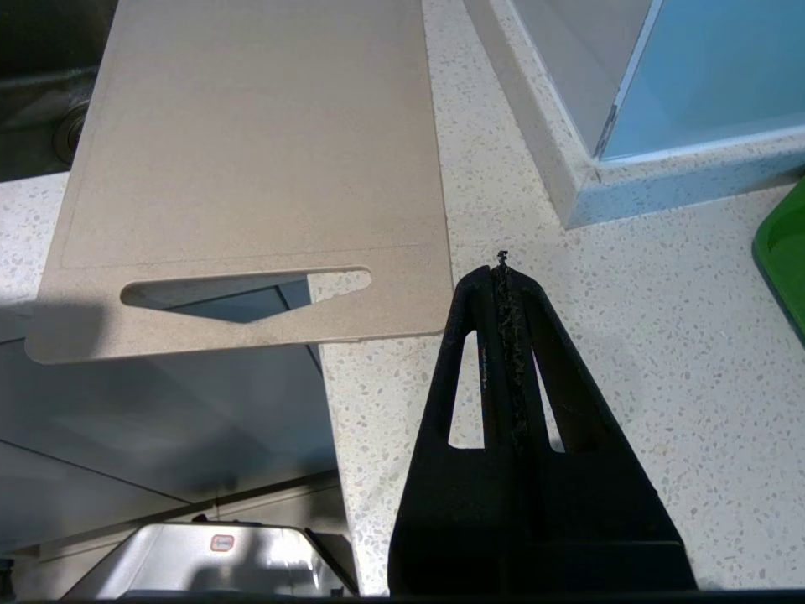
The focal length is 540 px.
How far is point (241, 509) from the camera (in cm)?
103.8
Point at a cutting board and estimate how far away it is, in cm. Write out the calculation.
Location: (256, 169)
Edge pixels: (69, 183), (437, 155)
Size in the image = sqrt((437 - 69)**2 + (183 - 155)**2) = 369 px
Physical size ~ 25.1 cm
Depth = focal length * physical size / size in the image = 540 * 25.1 / 369 = 36.7 cm
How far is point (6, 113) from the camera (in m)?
0.658
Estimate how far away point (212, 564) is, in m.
0.779
